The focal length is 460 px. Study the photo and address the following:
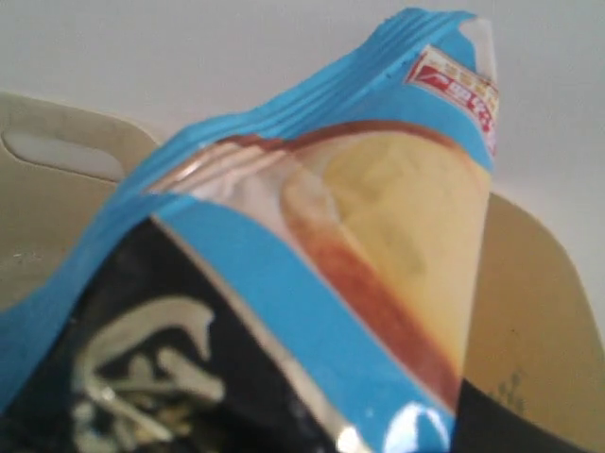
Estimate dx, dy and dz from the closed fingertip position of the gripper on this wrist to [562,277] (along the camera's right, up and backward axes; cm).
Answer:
(11.0, 0.2, -7.7)

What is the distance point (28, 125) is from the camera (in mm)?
277

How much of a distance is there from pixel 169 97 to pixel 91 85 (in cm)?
4.2

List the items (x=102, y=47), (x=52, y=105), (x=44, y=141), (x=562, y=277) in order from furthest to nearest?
(x=44, y=141), (x=52, y=105), (x=102, y=47), (x=562, y=277)

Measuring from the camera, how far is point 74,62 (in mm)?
242

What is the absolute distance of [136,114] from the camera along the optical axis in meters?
0.253

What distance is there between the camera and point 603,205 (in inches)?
9.29

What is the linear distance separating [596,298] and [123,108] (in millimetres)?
292

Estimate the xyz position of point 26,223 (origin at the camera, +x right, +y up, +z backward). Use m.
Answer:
(-0.187, -0.011, -0.321)

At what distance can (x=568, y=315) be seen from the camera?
0.620 feet

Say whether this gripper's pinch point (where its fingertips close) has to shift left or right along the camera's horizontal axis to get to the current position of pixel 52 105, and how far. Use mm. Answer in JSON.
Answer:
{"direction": "left", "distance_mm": 137}

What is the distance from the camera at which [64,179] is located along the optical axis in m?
0.293

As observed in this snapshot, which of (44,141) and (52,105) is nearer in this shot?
(52,105)

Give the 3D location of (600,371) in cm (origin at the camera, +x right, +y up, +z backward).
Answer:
(10.8, -5.9, -17.0)

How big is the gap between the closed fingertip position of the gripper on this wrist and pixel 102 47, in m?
0.190

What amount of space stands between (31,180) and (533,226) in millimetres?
289

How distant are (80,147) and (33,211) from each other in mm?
69

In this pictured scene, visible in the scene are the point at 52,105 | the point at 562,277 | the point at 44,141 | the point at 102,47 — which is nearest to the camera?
the point at 562,277

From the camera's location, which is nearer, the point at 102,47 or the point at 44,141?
the point at 102,47

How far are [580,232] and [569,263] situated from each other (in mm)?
59

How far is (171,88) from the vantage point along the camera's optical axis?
0.243 m

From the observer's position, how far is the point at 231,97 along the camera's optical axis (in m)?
0.243

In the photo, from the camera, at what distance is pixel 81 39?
0.235 meters

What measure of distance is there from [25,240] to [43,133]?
95 millimetres

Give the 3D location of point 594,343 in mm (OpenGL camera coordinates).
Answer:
(110, -51, -177)
